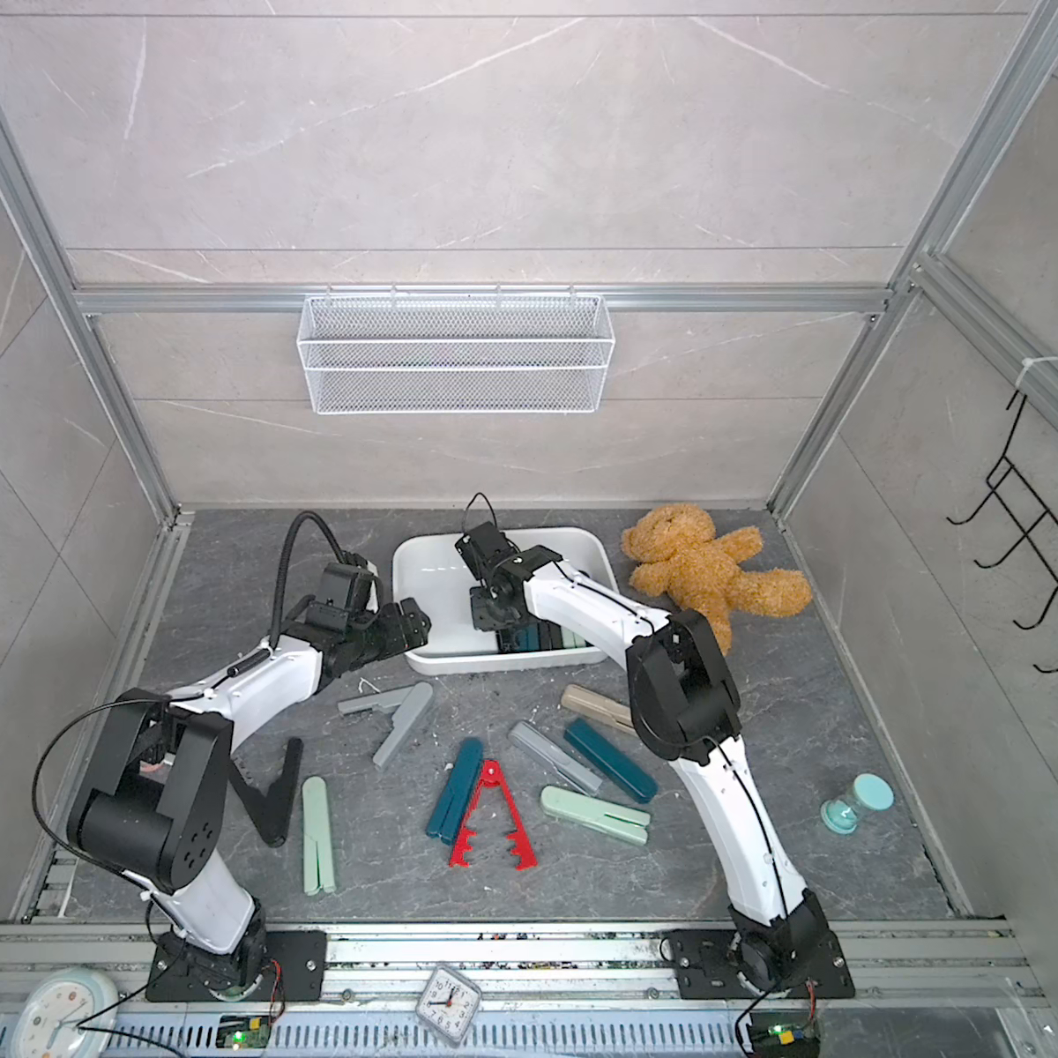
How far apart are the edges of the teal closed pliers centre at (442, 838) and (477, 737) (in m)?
0.145
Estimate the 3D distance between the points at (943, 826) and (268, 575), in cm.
109.5
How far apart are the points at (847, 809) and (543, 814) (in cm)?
39.2
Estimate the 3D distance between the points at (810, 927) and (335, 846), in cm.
55.0
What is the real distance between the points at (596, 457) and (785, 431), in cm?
33.4
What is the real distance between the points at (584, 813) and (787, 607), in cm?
42.3
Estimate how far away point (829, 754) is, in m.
0.924
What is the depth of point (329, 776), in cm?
90.3
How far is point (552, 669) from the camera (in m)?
1.007
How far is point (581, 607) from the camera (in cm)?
69.7
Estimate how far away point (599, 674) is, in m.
1.005
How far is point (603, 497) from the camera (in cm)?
125.8
